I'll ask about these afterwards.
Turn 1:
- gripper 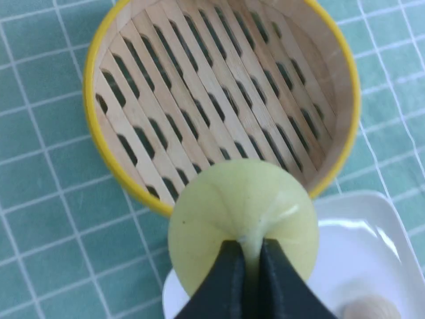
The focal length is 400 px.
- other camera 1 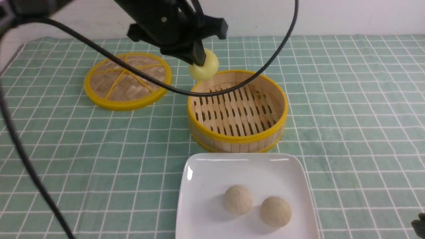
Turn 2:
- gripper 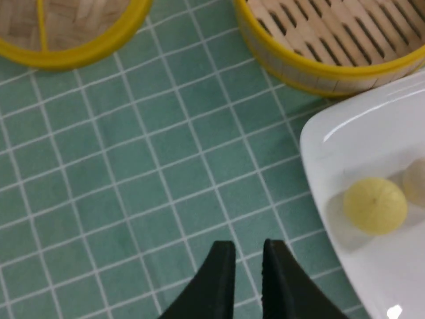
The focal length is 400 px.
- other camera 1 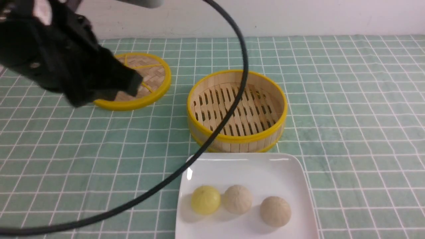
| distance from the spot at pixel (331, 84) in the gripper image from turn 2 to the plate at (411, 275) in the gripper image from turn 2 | 190 mm |
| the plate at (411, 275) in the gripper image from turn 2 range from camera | 361 mm |
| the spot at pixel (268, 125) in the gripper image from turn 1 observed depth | 336 mm |
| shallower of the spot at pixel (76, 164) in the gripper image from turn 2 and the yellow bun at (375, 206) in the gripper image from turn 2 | the yellow bun at (375, 206) in the gripper image from turn 2 |
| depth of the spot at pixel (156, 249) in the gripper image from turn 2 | 400 mm |
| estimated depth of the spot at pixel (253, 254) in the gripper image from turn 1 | 107 mm |
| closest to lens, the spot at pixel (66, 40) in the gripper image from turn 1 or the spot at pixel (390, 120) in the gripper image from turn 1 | the spot at pixel (66, 40) in the gripper image from turn 1 |
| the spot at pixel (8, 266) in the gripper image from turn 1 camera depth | 319 mm |
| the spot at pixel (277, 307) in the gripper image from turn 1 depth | 79 mm |
